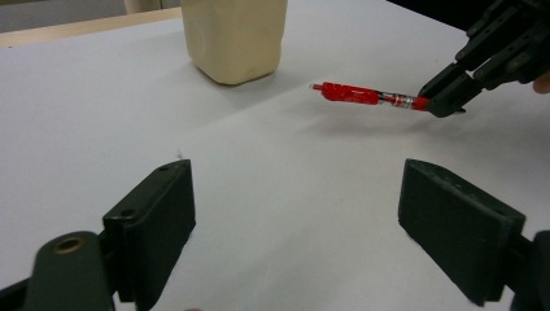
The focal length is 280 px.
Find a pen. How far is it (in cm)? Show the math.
Position in the image: (363, 96)
Edges: (312, 89), (425, 105)
Size in pixels = √((425 − 312)² + (105 − 89)²) = 114 px
Actual size ≈ 10.4 cm
Distance from the camera = focal length × actual size ÷ size in pixels = 280 × 10.4 ÷ 114 = 25.5 cm
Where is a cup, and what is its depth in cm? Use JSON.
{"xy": [235, 39], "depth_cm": 25.1}
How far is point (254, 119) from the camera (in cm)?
26.1
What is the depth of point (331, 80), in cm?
32.4
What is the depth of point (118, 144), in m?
0.22
